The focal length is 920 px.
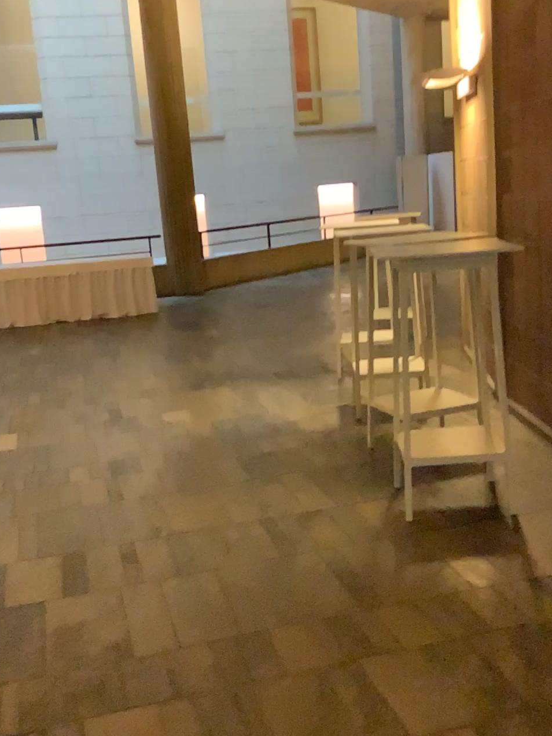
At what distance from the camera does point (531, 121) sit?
4.89 metres

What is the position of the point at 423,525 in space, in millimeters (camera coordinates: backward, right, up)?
(-3970, 636, -679)

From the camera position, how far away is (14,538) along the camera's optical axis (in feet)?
13.8

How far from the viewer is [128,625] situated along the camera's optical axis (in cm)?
327

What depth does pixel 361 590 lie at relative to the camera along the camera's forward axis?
11.1 feet

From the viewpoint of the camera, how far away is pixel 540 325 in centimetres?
495

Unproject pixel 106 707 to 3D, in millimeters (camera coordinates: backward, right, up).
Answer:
(-2750, -504, -1009)

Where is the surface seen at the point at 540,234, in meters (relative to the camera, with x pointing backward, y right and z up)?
(-4.83, 1.40, 0.71)

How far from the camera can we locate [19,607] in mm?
3470

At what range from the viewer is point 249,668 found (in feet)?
9.56

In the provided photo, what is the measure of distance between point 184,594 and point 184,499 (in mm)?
1112

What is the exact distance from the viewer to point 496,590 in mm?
3291

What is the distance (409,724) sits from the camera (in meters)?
2.54
